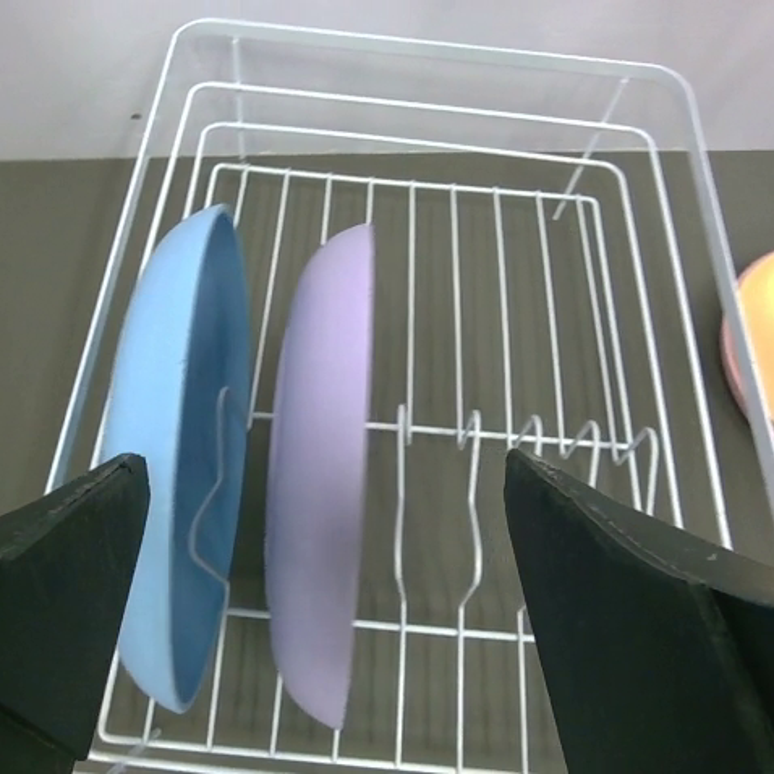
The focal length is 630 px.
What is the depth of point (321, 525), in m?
0.18
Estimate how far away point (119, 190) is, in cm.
45.8
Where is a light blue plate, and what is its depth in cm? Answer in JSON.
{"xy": [174, 467], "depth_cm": 17.5}
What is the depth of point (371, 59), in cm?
41.6
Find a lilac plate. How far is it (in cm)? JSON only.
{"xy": [319, 483], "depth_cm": 17.7}
